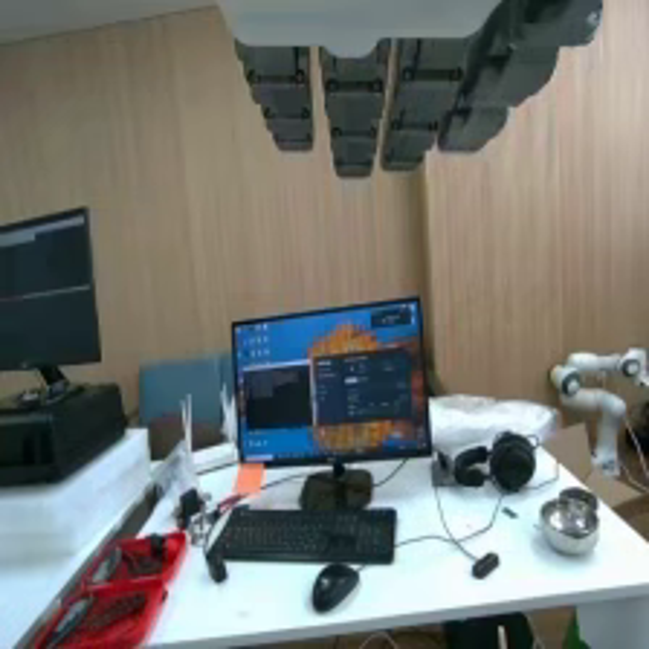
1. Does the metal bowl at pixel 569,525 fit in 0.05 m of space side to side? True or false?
False
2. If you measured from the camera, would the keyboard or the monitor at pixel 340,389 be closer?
The closer one is the keyboard.
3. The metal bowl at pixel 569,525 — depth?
I'd say 0.815 m.
